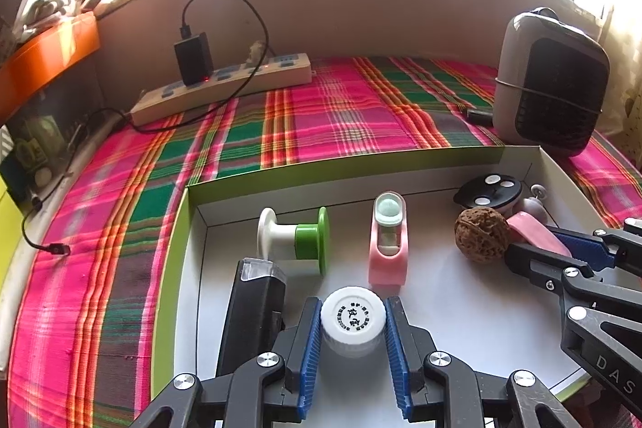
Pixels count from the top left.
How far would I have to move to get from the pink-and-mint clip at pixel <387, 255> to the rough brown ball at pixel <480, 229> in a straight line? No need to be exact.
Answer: 5cm.
